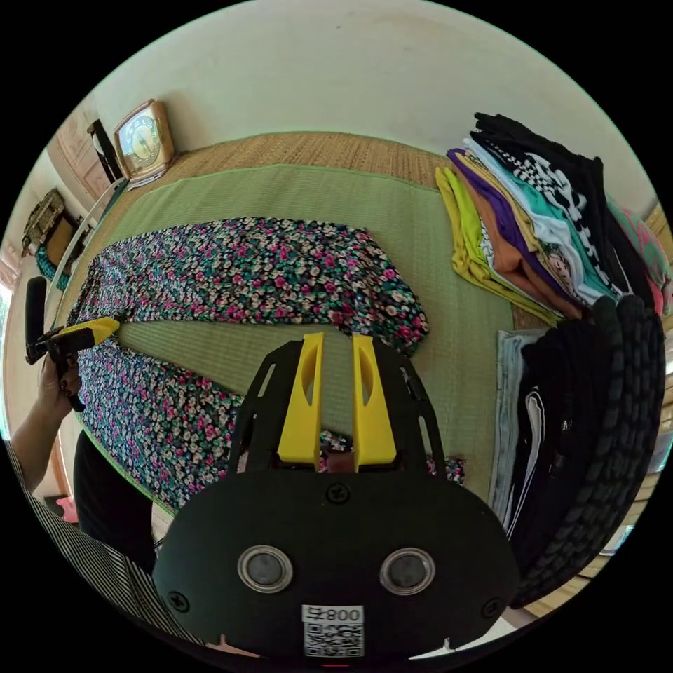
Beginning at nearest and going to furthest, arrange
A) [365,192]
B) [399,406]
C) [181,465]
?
[399,406] → [181,465] → [365,192]

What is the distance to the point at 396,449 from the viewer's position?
61 mm

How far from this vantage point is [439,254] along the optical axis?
286 mm

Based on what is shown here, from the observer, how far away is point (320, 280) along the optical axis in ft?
0.86

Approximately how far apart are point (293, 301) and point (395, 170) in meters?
0.40

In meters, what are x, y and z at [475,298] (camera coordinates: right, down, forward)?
(0.221, -0.071, 0.270)

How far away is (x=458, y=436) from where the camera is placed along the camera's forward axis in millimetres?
221

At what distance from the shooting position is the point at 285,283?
0.26 m

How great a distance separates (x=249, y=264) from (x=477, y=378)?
0.38 meters

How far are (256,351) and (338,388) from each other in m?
0.12

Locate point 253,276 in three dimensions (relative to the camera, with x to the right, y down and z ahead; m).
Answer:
(-0.126, -0.097, 0.265)

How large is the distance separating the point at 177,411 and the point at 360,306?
0.971 feet

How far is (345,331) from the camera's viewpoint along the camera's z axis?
24.9 cm

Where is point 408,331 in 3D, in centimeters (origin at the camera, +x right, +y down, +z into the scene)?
(8.9, -1.4, 24.4)

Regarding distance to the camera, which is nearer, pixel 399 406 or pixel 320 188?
pixel 399 406

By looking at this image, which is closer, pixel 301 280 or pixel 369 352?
pixel 369 352

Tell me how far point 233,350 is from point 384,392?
0.23 m

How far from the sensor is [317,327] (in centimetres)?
25.4

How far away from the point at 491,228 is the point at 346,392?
0.31 metres

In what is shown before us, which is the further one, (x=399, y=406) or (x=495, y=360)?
(x=495, y=360)

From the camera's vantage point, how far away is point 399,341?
0.24 m

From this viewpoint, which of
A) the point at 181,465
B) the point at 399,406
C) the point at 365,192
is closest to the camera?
the point at 399,406

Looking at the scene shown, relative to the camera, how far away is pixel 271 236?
0.28 metres
